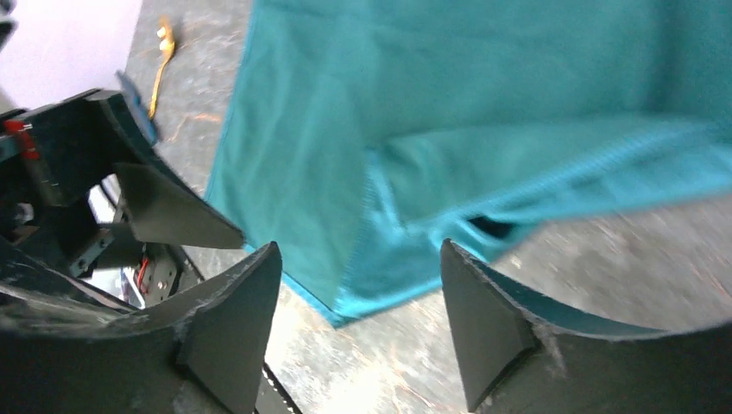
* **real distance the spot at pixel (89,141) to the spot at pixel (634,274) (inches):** 12.1
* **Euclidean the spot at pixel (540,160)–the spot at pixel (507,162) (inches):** 0.7
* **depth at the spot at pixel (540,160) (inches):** 8.5
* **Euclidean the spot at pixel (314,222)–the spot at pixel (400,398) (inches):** 6.1
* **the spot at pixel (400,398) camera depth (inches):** 10.7
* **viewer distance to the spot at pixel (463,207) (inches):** 9.1
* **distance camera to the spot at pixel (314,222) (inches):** 12.9
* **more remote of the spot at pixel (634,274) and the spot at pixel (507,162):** spot at pixel (507,162)
